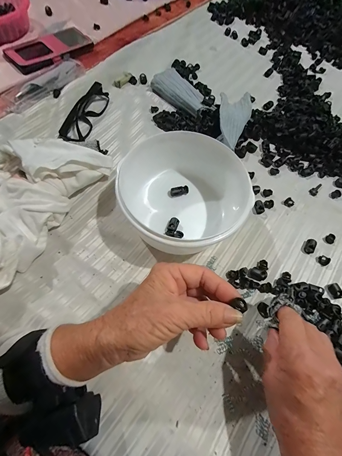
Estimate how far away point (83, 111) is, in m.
0.37
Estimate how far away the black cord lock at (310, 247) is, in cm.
32.1
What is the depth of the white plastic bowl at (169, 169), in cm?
29.5
